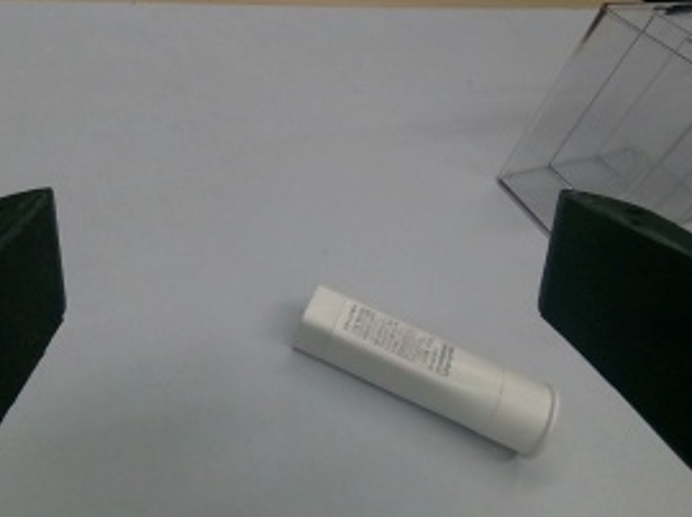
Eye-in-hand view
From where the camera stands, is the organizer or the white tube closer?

the white tube

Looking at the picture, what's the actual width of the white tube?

2.5 centimeters

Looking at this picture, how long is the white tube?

9.1 centimeters

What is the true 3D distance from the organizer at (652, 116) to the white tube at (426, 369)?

15.4 centimeters

